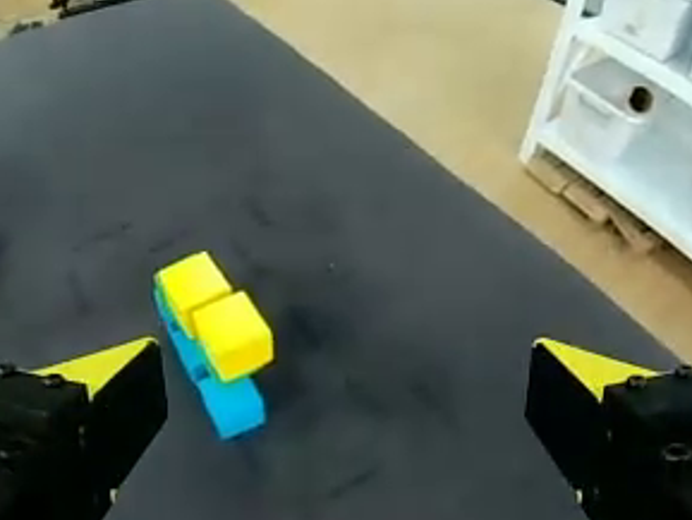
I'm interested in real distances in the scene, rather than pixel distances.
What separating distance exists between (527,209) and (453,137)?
405mm

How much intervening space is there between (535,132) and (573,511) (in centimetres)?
151.4

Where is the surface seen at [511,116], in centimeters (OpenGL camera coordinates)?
(64.6, 54.7, -184.3)

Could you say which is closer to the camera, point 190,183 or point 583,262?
point 190,183

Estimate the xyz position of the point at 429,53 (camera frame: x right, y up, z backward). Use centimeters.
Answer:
(37.8, 92.0, -212.2)

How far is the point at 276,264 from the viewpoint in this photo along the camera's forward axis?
39.4 cm

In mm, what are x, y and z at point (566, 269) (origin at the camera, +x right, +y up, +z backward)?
(189, -13, -411)

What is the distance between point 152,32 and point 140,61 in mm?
85

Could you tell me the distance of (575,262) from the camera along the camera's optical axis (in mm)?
1366

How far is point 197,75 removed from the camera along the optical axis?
56.3 centimetres

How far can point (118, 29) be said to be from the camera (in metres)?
0.633

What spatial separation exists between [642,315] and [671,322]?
10.1 cm

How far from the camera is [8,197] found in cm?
40.6

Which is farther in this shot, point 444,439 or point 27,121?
point 27,121

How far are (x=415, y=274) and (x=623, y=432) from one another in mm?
325

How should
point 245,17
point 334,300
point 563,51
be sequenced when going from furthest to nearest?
1. point 563,51
2. point 245,17
3. point 334,300

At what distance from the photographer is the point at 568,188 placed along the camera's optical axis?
1.540 meters

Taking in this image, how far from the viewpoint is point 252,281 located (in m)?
0.381

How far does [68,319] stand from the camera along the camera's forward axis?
337 millimetres

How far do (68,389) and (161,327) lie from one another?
28.6 centimetres

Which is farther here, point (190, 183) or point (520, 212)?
point (520, 212)

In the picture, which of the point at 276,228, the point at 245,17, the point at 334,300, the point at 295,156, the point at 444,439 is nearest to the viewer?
the point at 444,439

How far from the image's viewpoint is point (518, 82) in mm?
2033
